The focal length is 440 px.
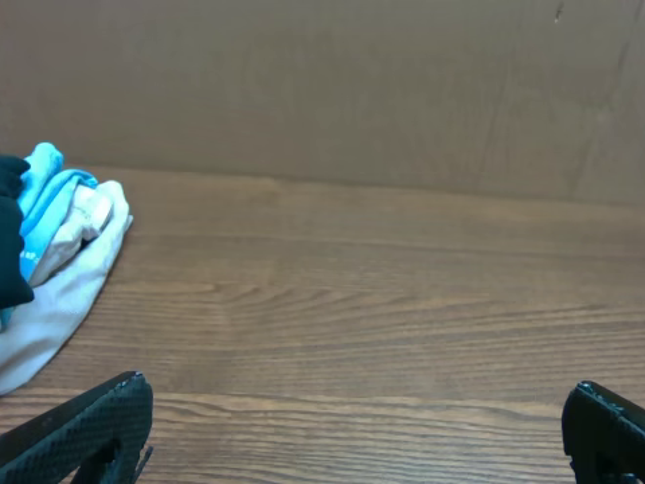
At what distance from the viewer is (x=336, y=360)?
329mm

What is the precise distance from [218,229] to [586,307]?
387mm

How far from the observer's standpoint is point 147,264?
427 millimetres

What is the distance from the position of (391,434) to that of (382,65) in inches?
17.06

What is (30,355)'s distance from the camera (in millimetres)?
301

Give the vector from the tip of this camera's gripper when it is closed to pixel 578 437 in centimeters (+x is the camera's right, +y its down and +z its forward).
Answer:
(4.5, 0.6, -1.0)

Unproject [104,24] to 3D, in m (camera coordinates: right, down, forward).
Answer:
(-0.254, -0.254, 0.533)

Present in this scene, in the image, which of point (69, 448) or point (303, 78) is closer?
point (69, 448)

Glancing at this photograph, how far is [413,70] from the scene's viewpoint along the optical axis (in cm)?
53.8

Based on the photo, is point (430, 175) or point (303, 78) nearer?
point (303, 78)

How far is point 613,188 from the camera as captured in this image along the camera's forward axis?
60.9 cm

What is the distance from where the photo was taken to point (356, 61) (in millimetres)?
537

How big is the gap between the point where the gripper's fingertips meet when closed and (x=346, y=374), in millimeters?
232

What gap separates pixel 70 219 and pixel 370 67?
370mm

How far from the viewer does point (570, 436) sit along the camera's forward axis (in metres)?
0.089

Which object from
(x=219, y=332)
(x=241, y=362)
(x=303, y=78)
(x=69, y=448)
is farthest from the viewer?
(x=303, y=78)

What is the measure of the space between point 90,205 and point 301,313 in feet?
0.743

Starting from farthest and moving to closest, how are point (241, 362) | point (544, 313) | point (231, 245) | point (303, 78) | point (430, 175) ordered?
1. point (430, 175)
2. point (303, 78)
3. point (231, 245)
4. point (544, 313)
5. point (241, 362)

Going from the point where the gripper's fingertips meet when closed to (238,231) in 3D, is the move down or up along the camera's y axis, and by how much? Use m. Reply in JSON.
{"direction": "up", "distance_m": 0.045}

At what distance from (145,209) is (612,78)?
60.3 centimetres

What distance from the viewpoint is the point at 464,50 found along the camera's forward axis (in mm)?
523

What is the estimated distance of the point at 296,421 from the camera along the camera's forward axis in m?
0.282

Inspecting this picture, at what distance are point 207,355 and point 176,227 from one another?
20.4cm

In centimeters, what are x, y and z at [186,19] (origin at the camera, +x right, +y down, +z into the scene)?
(-15.8, -26.0, 52.4)

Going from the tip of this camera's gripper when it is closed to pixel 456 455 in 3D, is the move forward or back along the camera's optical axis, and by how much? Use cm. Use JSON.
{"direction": "forward", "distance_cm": 16.8}

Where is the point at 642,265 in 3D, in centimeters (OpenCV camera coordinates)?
(37.0, 2.7, 46.9)

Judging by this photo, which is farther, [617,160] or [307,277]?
[617,160]
